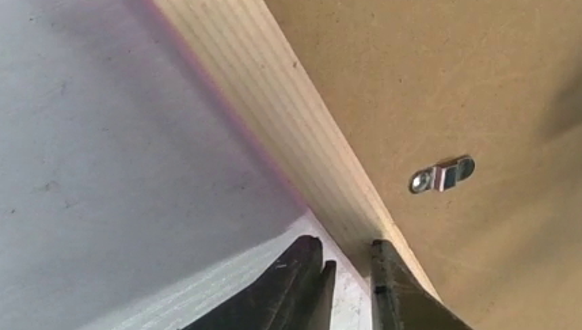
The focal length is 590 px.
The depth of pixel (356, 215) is 0.138 m.
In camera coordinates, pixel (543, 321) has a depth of 0.248 m.
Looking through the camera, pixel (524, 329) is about 0.241 m away.
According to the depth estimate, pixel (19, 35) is 0.105 m from the camera.
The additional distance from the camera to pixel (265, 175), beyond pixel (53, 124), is 0.029 m.
